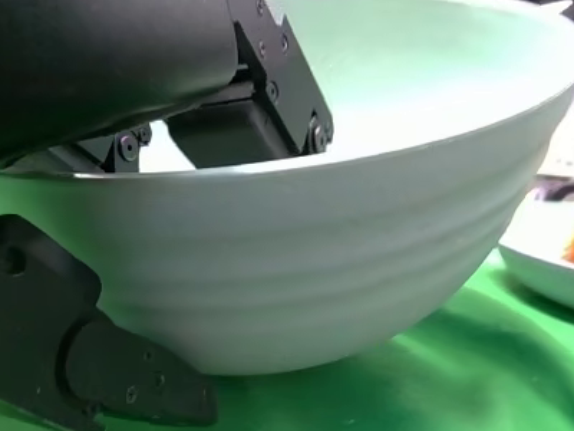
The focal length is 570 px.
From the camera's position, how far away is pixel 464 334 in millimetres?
215

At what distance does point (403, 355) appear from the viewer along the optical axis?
0.195 m

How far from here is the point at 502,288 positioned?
308 millimetres

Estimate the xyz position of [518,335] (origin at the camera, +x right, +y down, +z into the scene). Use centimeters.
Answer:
(8.3, 4.3, 20.6)

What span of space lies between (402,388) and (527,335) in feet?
0.202

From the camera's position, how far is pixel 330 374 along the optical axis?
17.5 cm

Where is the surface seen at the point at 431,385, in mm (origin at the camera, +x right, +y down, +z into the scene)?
(44, 52, 175)

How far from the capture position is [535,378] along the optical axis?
0.598ft

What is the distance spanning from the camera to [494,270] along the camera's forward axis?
1.148 ft

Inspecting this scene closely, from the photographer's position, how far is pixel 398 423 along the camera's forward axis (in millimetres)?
152

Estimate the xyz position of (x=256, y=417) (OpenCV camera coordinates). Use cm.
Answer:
(-0.8, 5.3, 14.7)

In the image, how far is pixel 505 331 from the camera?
211 mm

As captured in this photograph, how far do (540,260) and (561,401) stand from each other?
110 mm

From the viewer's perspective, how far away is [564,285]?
0.861 ft

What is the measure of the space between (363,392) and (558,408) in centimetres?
5.8
